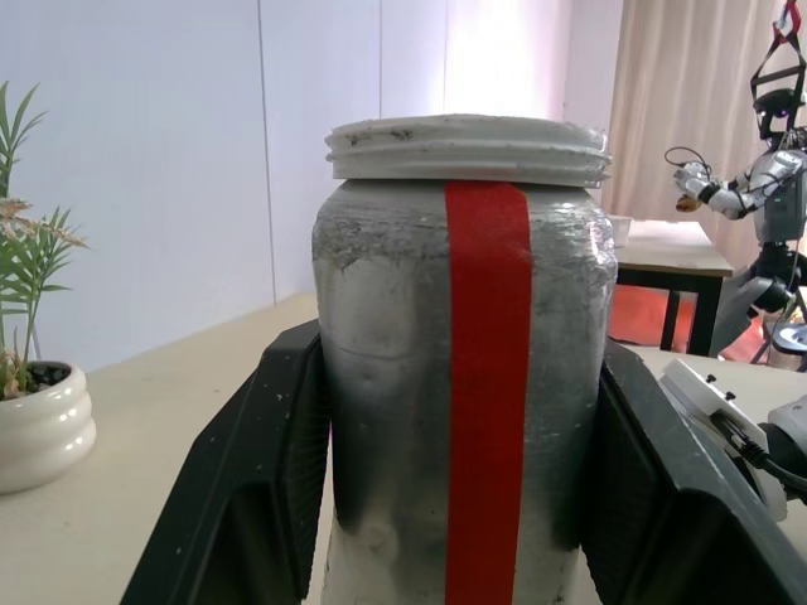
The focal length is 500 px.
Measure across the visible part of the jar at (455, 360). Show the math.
Physical size: about 4.0 cm
Edge pixels: (325, 360), (600, 360)
Size in pixels = 600 - 325 = 275 px
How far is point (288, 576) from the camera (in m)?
0.07
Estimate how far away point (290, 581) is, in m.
0.07
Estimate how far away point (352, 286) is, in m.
0.07
